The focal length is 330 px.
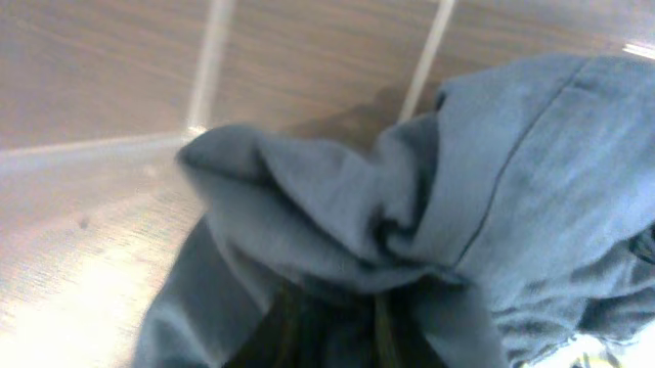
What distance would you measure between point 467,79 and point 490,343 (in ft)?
0.256

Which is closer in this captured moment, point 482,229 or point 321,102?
point 482,229

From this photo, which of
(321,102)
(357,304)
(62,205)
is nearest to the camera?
(357,304)

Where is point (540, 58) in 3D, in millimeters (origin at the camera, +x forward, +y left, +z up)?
(98, -64, 37)

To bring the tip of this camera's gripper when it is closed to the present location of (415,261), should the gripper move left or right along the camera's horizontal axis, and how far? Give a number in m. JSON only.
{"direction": "right", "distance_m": 0.025}

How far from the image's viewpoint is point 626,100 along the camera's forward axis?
9.3 centimetres

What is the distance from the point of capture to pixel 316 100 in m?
0.120

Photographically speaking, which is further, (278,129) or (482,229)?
(278,129)

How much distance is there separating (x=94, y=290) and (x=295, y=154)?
0.139 meters

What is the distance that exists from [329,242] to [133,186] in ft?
0.340

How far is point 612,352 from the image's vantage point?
4.19 inches

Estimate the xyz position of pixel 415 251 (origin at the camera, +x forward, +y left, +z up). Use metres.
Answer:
(0.089, -0.024, -0.019)

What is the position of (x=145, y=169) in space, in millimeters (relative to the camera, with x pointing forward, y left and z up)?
(145, 78, 6)

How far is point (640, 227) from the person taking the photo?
9.5cm

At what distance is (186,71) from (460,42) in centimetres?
10.2

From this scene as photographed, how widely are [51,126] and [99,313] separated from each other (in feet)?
0.308

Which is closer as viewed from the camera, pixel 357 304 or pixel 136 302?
pixel 357 304

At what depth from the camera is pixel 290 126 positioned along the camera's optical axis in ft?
0.407

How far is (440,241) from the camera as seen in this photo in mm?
89

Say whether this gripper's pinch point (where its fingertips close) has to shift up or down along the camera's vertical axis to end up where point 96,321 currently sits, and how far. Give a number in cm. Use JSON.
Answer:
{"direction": "down", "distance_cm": 3.6}

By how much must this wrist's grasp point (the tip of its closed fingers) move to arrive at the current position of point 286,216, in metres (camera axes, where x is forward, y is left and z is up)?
(0.002, 0.011, 0.025)

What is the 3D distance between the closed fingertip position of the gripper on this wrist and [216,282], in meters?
0.038

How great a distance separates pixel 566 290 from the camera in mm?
98

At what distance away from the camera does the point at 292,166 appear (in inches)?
3.82

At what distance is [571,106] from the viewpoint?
0.094m

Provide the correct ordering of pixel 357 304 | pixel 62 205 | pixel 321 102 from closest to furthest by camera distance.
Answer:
pixel 357 304 → pixel 321 102 → pixel 62 205

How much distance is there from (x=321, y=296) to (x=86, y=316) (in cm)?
14.8
